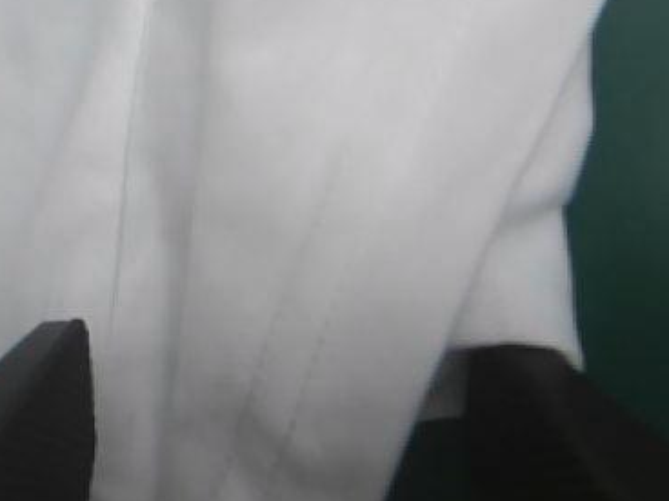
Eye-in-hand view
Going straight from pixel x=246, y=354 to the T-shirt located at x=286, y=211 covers 20 mm.
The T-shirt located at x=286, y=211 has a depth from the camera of 111 mm.
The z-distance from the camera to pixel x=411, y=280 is 112 mm.
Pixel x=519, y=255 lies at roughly 114 mm from the camera.
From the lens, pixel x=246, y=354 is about 117 mm away.
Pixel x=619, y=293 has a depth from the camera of 118 mm.
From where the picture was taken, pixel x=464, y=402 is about 126 mm away.
